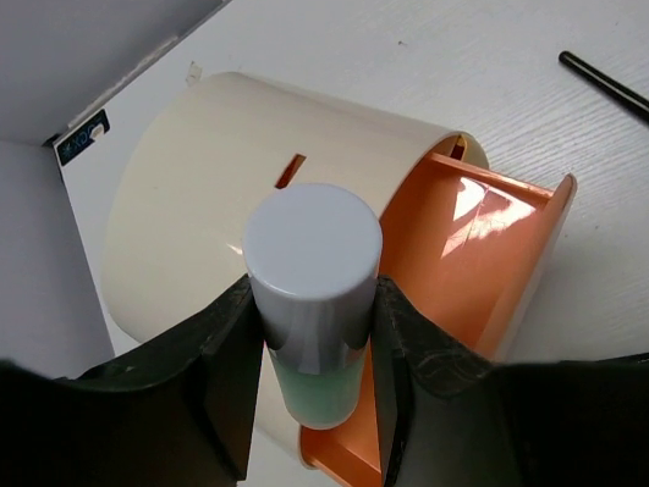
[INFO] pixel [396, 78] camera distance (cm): 47
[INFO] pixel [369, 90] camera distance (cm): 49
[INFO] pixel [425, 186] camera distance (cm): 27
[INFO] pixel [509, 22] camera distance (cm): 42
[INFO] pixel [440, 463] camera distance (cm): 6
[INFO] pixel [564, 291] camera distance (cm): 40
